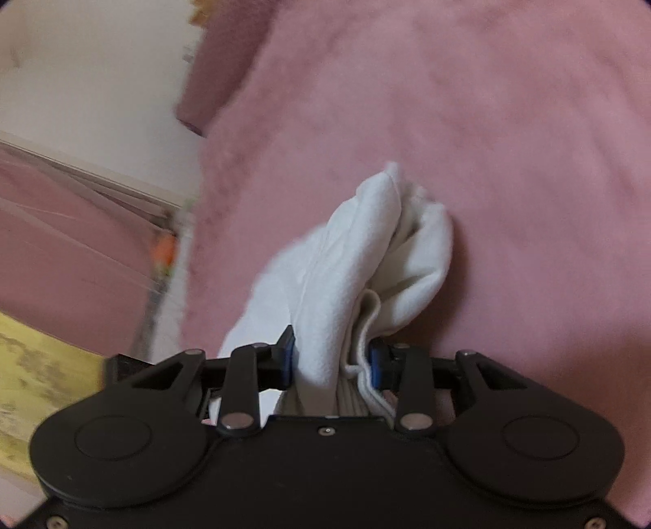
Farther one, the point at 105,104 or the white garment at 366,269?
Answer:
The point at 105,104.
Given the mauve pillow at 220,73 and the pink blanket at 488,142, return the one farther from the camera.
Answer:
The mauve pillow.
Let me know whether the point at 87,323 is farther from the camera than 95 in. Write 1 for yes and 0 for no.
Answer:
0
